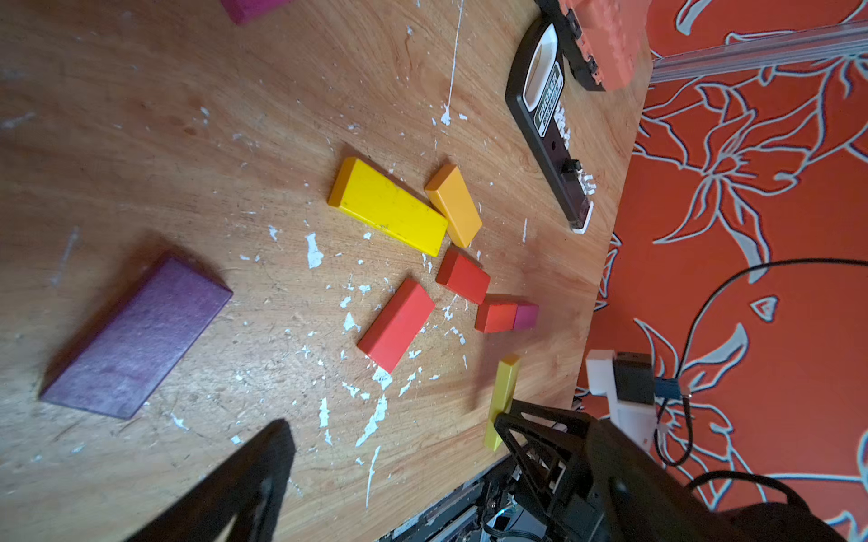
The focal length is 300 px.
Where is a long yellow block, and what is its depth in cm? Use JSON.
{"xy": [366, 196], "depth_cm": 18.2}
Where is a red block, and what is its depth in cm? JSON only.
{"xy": [387, 339], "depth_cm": 21.6}
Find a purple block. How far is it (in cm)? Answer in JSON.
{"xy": [122, 366], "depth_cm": 11.8}
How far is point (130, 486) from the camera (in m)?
0.138
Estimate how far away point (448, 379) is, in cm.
30.2
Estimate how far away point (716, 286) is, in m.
0.584
